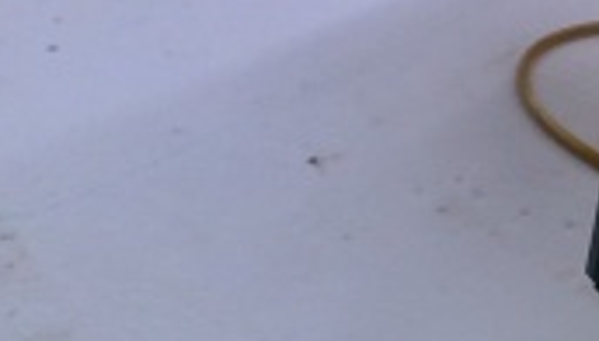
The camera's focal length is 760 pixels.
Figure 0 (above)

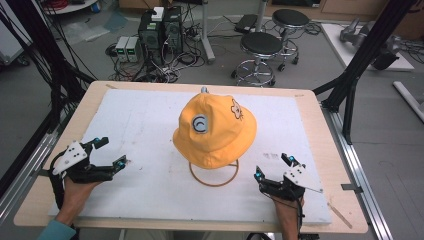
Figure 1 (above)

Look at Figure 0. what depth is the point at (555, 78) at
about 354 mm
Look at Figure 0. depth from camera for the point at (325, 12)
about 404 mm
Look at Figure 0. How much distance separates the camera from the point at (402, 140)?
about 306 mm
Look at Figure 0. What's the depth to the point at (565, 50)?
about 376 mm
